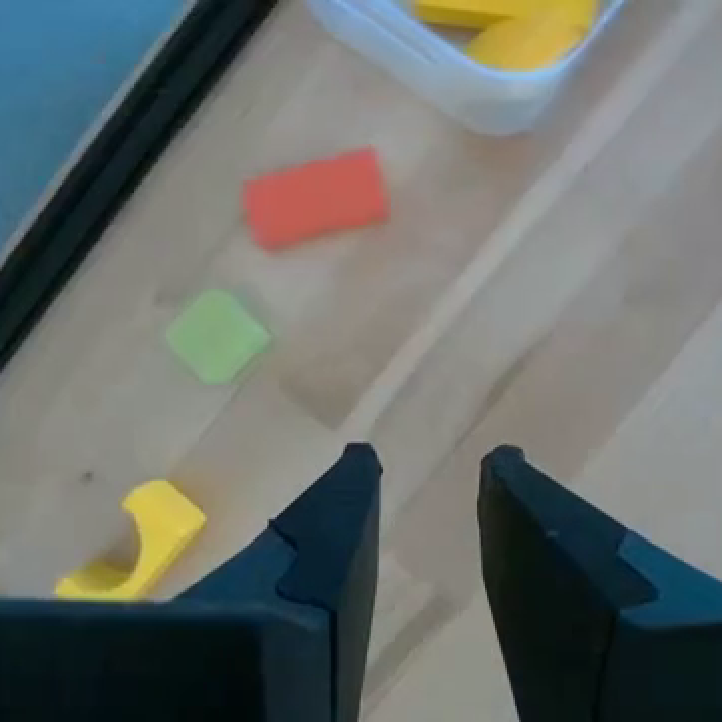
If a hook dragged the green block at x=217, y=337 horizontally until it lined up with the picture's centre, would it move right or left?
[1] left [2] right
2

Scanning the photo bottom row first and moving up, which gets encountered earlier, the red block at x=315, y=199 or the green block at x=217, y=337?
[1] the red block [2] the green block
2

